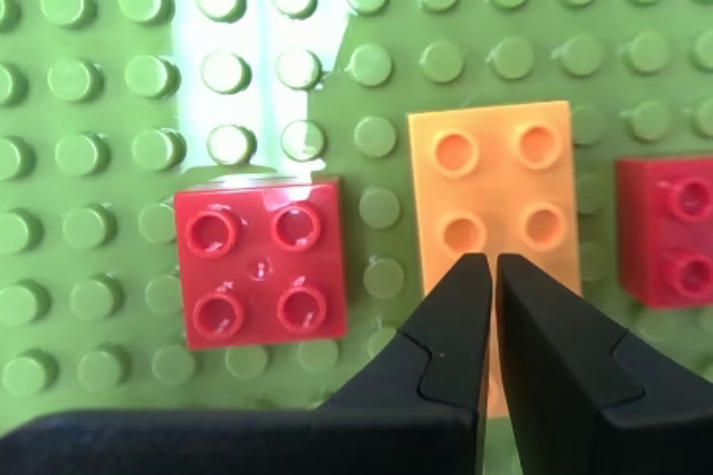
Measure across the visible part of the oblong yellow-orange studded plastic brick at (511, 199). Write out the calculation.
Real size ≈ 3.2 cm
Endpoints: (417, 206), (574, 196)
Apparent size = √((574 - 417)² + (206 - 196)²) = 157 px
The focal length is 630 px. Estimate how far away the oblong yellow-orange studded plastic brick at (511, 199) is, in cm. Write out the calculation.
Depth = focal length · real size / apparent size = 630 · 3.2 / 157 = 12.8 cm
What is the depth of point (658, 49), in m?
0.15
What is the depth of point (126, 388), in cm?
14.4
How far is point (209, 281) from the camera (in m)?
0.12
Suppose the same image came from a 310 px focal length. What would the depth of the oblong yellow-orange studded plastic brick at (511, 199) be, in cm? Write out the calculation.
Depth = focal length · real size / apparent size = 310 · 3.2 / 157 = 6.3 cm
